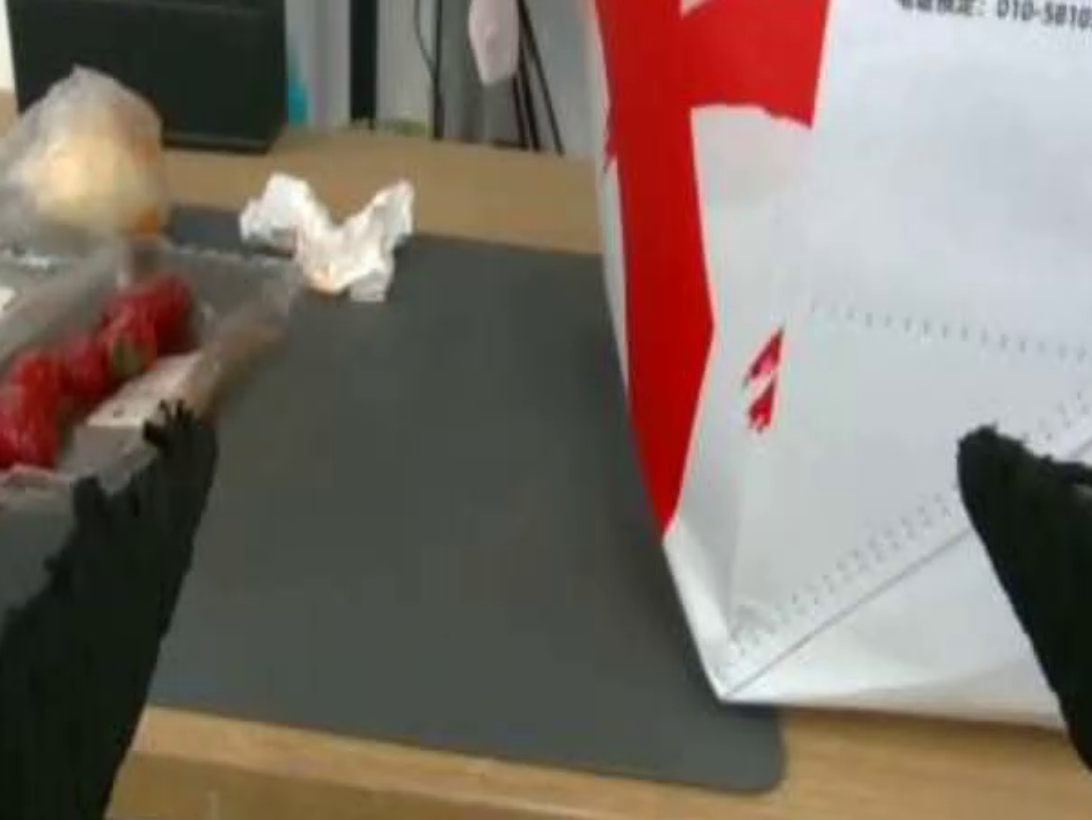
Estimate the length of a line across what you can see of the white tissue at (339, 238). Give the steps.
Real size ≈ 10.2 cm
Edge pixels: (241, 232), (403, 242)
Size in pixels = √((403 − 241)² + (242 − 232)²) = 162 px
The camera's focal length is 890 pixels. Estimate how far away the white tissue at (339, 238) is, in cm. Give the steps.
Depth = focal length × real size / size in pixels = 890 × 10.2 / 162 = 56.0 cm
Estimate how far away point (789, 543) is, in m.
0.263
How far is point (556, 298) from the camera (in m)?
0.553
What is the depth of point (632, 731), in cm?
27.5
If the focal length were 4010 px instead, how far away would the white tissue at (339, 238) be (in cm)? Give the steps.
Depth = focal length × real size / size in pixels = 4010 × 10.2 / 162 = 252.5 cm
